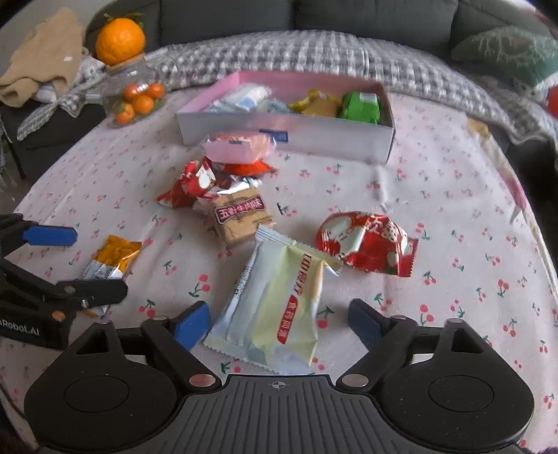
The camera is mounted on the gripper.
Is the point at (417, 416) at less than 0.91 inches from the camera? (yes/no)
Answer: No
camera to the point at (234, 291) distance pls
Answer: Roughly 6.1 inches.
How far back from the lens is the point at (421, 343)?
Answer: Around 3.0 inches.
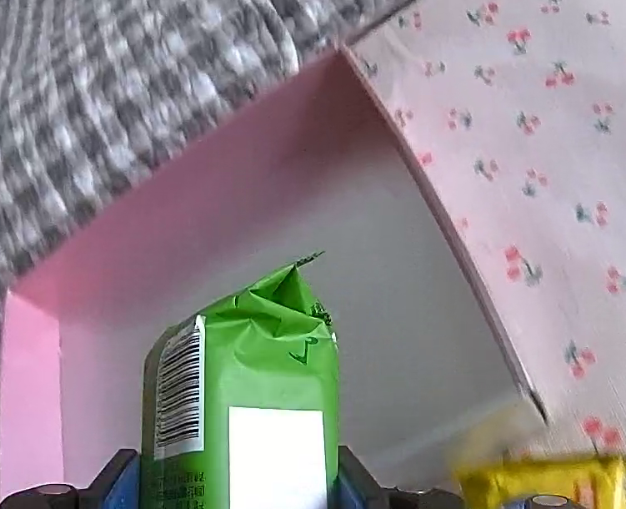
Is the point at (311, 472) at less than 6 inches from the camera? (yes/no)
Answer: Yes
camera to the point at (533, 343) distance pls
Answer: Roughly 8.7 inches.
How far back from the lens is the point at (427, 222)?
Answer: Around 10.6 inches.
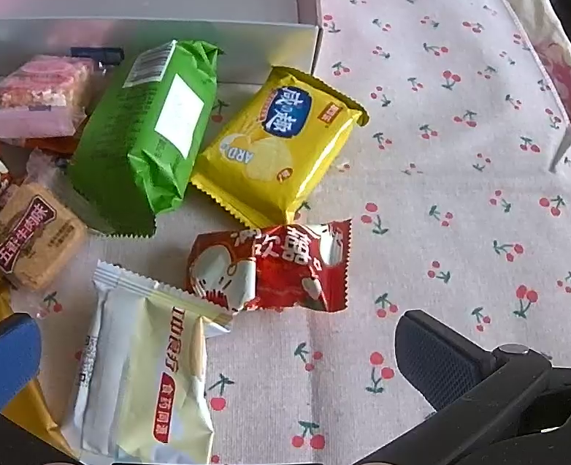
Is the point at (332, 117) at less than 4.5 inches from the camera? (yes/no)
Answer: No
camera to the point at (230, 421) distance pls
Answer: Roughly 8.3 inches.
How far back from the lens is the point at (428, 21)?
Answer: Around 14.2 inches.
